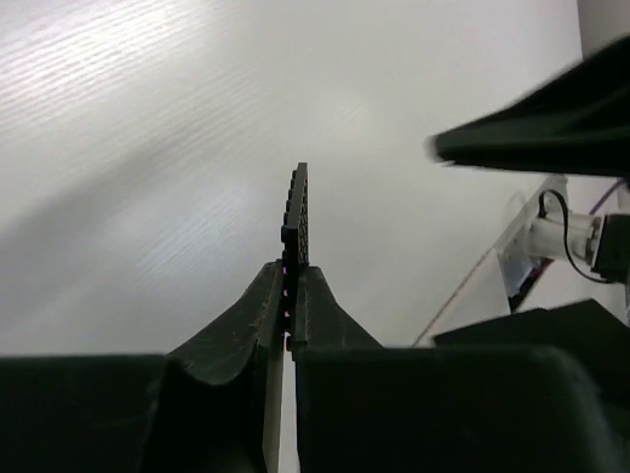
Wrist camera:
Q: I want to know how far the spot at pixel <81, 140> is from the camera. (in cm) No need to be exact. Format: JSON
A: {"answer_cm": 26}
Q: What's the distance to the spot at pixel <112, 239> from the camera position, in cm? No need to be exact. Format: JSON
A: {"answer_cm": 29}
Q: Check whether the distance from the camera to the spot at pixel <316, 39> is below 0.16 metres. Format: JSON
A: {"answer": false}
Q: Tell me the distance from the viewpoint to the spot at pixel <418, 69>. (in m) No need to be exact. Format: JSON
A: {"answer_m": 0.45}
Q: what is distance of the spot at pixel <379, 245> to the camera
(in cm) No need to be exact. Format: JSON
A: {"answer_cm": 45}
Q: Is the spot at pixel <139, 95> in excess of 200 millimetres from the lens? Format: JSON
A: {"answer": true}
